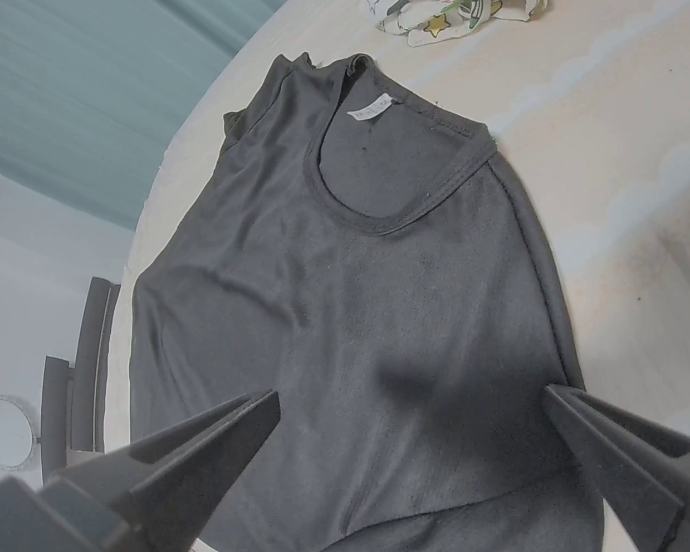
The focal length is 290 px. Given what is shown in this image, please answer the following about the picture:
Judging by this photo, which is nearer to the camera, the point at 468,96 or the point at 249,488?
the point at 468,96

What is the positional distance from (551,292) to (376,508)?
116 mm

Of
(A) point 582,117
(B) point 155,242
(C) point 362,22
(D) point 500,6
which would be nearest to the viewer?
(A) point 582,117

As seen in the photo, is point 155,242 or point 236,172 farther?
point 155,242

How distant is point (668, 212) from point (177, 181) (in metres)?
0.844

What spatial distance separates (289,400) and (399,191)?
5.15 inches

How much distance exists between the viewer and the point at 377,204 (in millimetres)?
159

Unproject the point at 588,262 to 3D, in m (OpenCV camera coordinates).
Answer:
(0.087, -0.003, 0.081)

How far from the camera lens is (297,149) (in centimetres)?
24.0

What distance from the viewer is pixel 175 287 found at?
14.07 inches

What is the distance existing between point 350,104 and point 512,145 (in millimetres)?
140

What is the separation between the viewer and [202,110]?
89.1 centimetres

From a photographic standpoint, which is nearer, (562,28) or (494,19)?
(562,28)

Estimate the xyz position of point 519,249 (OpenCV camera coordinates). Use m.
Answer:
(0.066, -0.009, 0.097)

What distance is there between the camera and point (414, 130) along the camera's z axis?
0.503 ft

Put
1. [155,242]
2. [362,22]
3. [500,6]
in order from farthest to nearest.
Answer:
[155,242]
[362,22]
[500,6]

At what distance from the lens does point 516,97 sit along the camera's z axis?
0.379ft

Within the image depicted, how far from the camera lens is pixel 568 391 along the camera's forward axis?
0.072m

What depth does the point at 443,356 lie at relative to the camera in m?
0.109

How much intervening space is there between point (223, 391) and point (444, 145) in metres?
0.228

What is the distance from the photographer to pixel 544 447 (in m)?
0.074

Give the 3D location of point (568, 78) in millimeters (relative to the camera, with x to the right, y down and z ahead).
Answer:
(108, -99, 97)

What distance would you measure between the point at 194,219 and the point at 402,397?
38.0 centimetres
